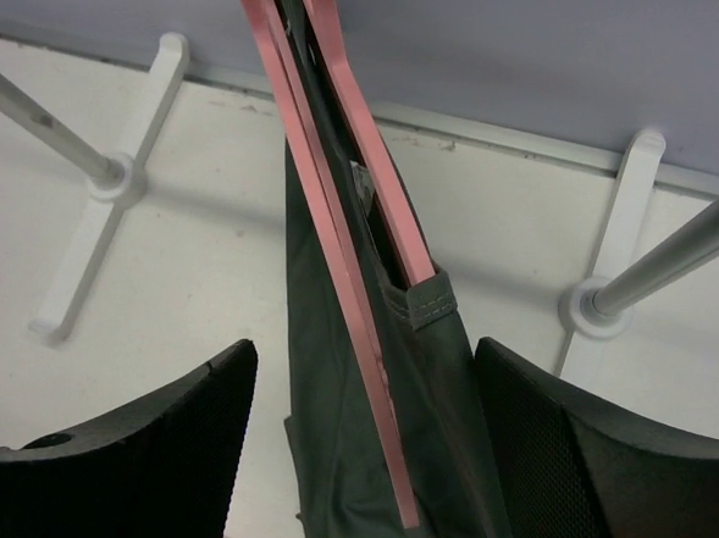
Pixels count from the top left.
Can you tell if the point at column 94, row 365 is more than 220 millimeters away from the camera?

yep

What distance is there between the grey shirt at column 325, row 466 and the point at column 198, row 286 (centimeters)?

about 22.4 centimeters

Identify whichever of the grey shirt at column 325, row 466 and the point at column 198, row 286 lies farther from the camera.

the point at column 198, row 286

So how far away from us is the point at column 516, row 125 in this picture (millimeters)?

about 512 millimeters

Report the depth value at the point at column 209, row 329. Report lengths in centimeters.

about 49.0 centimeters

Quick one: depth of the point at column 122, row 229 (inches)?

about 21.0 inches

